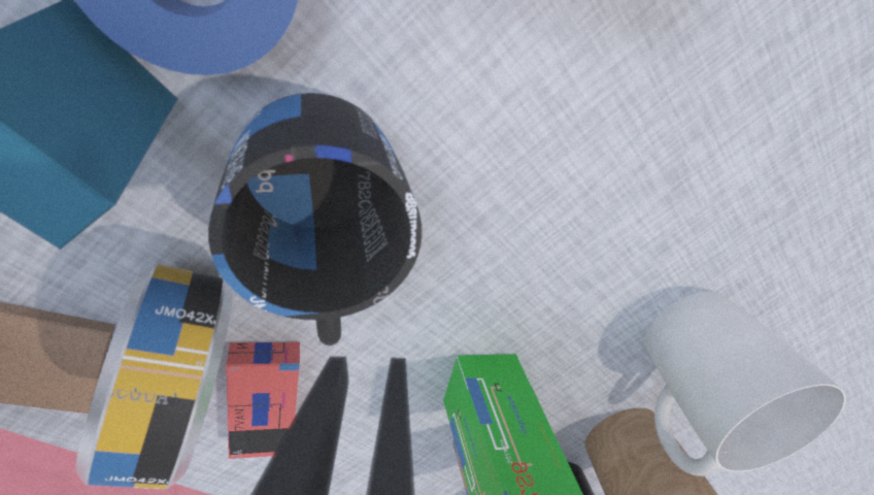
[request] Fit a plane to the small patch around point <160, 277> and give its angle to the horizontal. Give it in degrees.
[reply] 79 deg
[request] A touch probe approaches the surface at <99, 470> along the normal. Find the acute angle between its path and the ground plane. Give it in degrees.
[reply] 84 deg
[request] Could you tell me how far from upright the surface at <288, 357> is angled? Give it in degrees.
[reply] 0 deg
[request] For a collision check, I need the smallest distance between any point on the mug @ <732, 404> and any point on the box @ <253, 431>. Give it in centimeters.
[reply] 21.8 cm
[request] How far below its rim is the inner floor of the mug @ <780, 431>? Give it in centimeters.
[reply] 7.6 cm
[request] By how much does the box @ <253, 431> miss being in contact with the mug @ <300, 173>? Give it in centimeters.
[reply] 4.1 cm
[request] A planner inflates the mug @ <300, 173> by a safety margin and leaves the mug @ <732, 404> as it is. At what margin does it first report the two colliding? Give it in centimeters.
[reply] 19.6 cm
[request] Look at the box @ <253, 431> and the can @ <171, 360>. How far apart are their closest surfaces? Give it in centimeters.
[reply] 1.0 cm
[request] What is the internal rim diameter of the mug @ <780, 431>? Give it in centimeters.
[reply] 7.3 cm
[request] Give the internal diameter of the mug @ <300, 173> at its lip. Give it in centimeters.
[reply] 6.2 cm
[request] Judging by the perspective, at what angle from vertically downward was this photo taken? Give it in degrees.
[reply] 37 deg
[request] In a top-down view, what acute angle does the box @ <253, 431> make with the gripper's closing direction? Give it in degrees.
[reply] 78 deg
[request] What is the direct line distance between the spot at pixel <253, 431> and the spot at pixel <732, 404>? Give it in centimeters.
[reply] 25.7 cm
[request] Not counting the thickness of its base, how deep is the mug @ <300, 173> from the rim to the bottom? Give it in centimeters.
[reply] 5.5 cm
